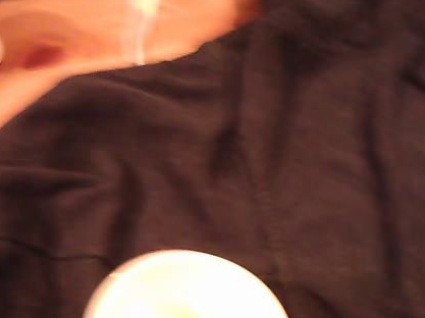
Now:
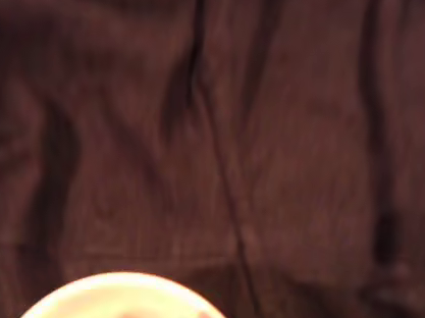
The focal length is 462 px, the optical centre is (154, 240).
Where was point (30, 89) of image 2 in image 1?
[112, 149]
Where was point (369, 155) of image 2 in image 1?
[376, 202]
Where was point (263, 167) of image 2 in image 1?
[290, 210]
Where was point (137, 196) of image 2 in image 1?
[189, 228]
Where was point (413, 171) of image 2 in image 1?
[414, 214]
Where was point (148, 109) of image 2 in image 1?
[198, 166]
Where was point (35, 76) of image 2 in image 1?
[116, 141]
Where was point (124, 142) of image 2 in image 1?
[180, 188]
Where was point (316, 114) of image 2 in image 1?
[330, 171]
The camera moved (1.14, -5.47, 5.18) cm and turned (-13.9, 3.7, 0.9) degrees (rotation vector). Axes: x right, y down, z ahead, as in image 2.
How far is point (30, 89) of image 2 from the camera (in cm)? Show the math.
Match in image 1: (112, 149)
Lens distortion: small
Without the rotation = (112, 149) rotated by (13.9, -3.7, -0.9) degrees = (74, 24)
Disparity in y = 24 − 89 = -65 px
Pixels from centre = 24 − 240 = -216 px
Depth = (focal length × move down − pixels from centre × move ahead) ÷ disparity = (462 × (-5.47) − (-216) × 5.18) ÷ (-65) = (-2527.14 − (-1118.88)) ÷ (-65) = -1408.26 ÷ (-65) = 21.7 cm
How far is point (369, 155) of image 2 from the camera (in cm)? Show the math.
Match in image 1: (376, 202)
Lens distortion: small
Without the rotation = (376, 202) rotated by (13.9, -3.7, -0.9) degrees = (349, 84)
Disparity in y = 84 − 155 = -71 px
Pixels from centre = 84 − 240 = -156 px
Depth = (focal length × move down − pixels from centre × move ahead) ÷ disparity = (462 × (-5.47) − (-156) × 5.18) ÷ (-71) = (-2527.14 − (-808.08)) ÷ (-71) = -1719.06 ÷ (-71) = 24.2 cm
